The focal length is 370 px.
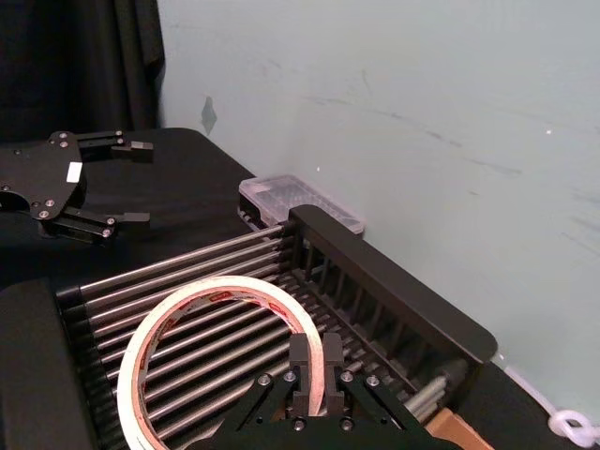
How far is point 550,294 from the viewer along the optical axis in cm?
28.4

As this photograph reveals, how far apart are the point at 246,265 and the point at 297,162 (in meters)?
0.217

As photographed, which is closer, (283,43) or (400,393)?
(400,393)

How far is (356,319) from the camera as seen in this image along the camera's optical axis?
0.336 metres

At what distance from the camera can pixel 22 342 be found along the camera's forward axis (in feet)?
0.694

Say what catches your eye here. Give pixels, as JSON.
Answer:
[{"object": "white tape", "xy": [179, 320]}]

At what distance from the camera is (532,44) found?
0.253 m

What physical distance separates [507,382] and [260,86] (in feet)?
1.606

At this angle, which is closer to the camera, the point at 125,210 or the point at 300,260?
the point at 300,260

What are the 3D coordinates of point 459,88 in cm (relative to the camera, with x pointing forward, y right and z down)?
(30.3, 13.0, -11.7)

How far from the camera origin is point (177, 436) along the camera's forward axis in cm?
25.2

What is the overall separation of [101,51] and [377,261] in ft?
2.768

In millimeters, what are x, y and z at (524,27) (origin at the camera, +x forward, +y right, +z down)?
(254, 155, -141)

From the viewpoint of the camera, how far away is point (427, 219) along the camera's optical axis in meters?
0.363

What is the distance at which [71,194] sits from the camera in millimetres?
278

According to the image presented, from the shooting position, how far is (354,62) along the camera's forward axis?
1.282 ft

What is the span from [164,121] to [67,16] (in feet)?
0.983

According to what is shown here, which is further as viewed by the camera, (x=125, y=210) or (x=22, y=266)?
(x=125, y=210)
